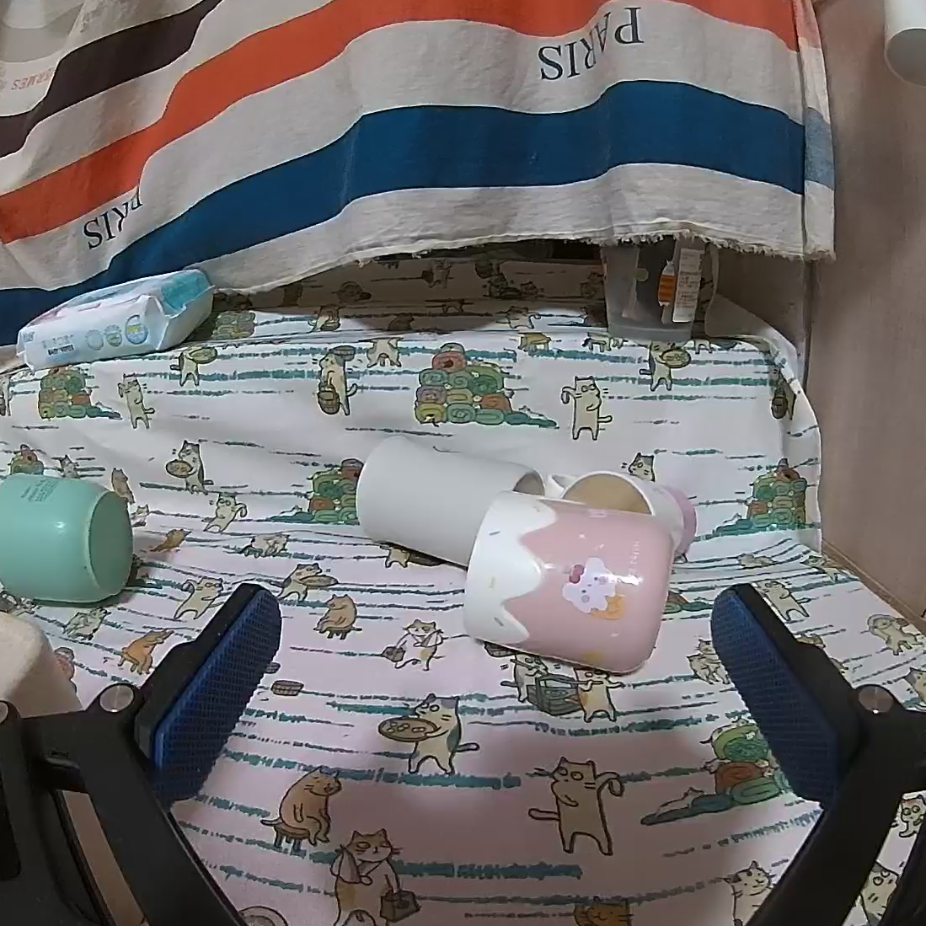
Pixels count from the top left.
the pink cup near [561, 581] width: 9.2 centimeters.
nearer to lens (the pink cup near [561, 581] / the striped cloth near [266, 79]): The pink cup.
